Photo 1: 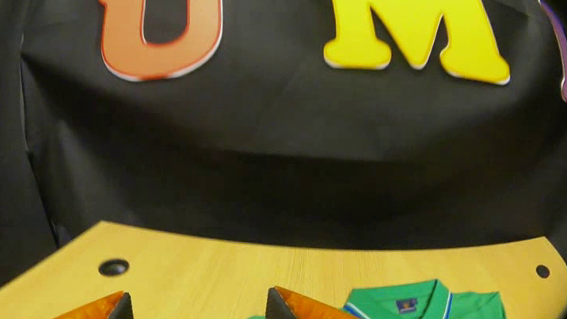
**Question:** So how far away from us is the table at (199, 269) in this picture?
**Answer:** 13.6 inches.

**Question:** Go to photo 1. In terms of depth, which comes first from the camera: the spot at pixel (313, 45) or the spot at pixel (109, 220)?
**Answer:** The spot at pixel (313, 45).

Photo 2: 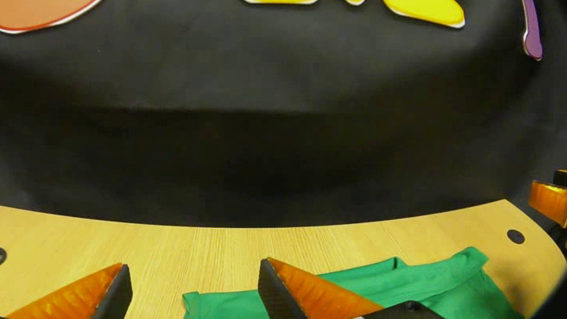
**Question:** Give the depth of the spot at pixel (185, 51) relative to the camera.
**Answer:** 9.5 inches.

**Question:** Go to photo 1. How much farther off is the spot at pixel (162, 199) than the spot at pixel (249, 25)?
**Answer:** 3.9 inches.

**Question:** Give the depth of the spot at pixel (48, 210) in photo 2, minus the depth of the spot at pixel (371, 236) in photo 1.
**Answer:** -6.8 inches.

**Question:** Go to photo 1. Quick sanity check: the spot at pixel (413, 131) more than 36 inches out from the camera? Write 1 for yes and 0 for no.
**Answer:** 0

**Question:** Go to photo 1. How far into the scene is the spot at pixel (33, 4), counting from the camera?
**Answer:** 12.3 inches.

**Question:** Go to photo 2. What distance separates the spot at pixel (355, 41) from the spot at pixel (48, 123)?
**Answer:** 16.6 inches.

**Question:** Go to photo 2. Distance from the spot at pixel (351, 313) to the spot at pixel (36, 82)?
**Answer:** 15.8 inches.

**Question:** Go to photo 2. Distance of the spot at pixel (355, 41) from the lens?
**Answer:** 11.0 inches.

